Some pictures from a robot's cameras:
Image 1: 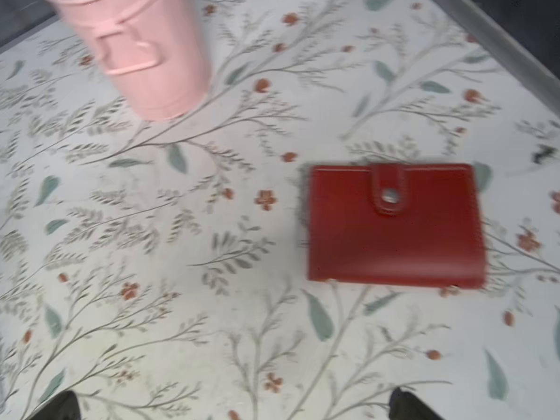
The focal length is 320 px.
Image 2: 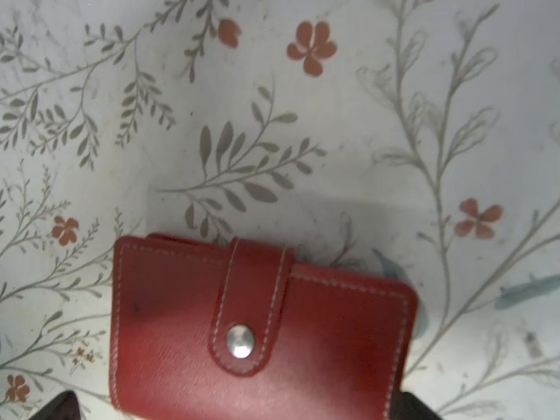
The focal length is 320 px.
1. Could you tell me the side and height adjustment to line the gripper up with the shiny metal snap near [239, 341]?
Right 0.2 cm, up 1.0 cm.
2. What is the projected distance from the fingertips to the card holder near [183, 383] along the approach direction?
1.8 cm.
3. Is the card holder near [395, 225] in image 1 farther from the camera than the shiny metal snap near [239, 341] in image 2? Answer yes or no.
Yes.
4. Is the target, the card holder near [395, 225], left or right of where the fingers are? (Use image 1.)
Right.
